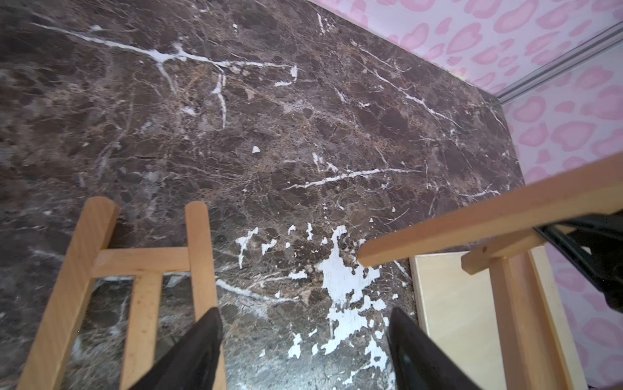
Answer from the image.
**need to line the fingers up with the bare wooden easel at 91,262, which way, left or right?**
left

**In gripper-forward terms, how far away is the bare wooden easel at 91,262 from the tips?**
5.8cm

